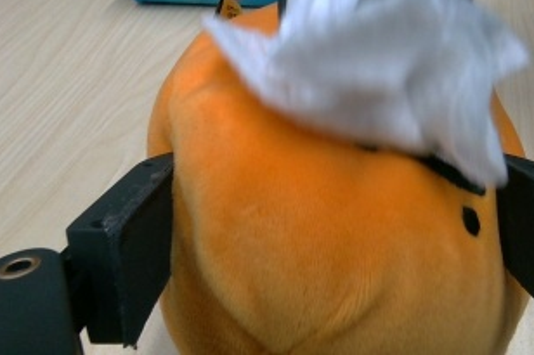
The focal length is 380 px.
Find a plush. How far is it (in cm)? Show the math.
Location: (335, 246)
Edges: (174, 193), (493, 193)
Apparent span = 493 - 174 = 319 px
Real span: about 6.8 cm
Distance = focal length * real span / apparent span = 380 * 6.8 / 319 = 8.1 cm
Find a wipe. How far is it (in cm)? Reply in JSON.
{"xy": [425, 63], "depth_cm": 6.6}
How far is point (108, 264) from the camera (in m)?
0.061
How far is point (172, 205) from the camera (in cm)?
8.0
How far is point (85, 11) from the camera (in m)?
0.325
